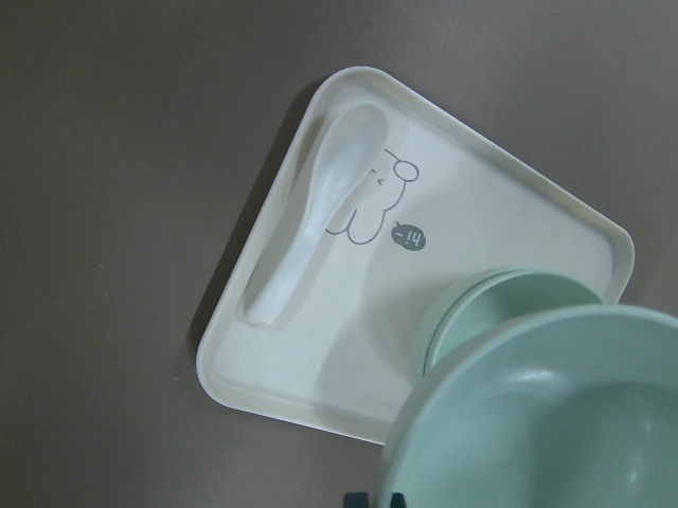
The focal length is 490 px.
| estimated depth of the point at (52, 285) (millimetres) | 262 |
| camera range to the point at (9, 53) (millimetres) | 231 |
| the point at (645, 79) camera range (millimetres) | 394 |
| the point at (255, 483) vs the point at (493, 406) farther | point at (255, 483) |
